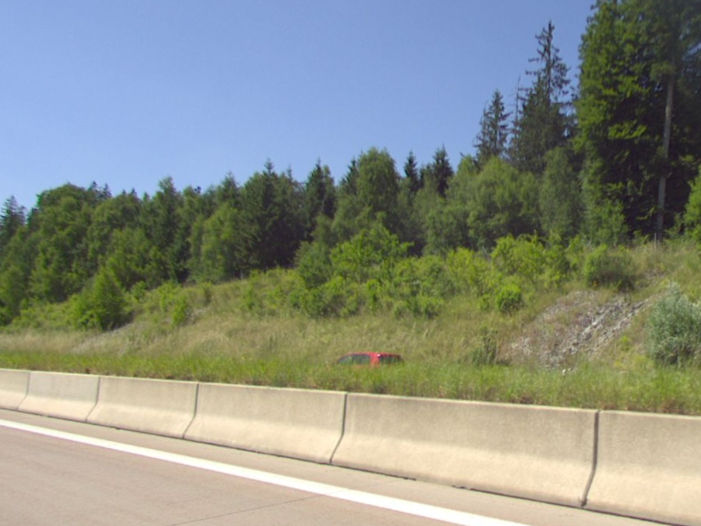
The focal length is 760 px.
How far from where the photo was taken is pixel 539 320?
4176 centimetres

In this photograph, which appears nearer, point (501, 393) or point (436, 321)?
point (501, 393)

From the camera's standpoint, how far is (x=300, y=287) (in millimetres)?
64162

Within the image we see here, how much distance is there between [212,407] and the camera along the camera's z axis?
442 inches

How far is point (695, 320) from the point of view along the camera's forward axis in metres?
29.9

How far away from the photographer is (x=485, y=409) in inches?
285

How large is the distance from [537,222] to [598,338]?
31603mm

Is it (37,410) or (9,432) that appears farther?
(37,410)

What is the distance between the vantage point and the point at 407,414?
8.10m

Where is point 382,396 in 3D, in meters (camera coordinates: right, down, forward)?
(0.38, 1.47, 8.70)

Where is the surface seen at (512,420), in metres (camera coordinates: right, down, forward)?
(1.53, 1.44, 7.01)

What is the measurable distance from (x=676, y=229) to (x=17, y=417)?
49.1m

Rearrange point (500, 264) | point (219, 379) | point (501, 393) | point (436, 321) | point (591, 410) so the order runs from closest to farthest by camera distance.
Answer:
point (591, 410)
point (501, 393)
point (219, 379)
point (436, 321)
point (500, 264)

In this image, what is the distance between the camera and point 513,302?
43384 mm

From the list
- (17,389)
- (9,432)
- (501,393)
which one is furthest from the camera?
(17,389)

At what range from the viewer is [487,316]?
4462 cm

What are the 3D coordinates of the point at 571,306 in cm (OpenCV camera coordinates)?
(1254, 234, 4196)

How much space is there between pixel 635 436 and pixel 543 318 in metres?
37.1

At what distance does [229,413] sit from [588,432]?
19.5 feet

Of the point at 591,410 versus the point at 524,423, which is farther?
the point at 524,423

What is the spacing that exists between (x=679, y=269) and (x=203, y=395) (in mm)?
37296

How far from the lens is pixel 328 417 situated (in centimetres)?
916

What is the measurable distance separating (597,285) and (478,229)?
19.0 meters
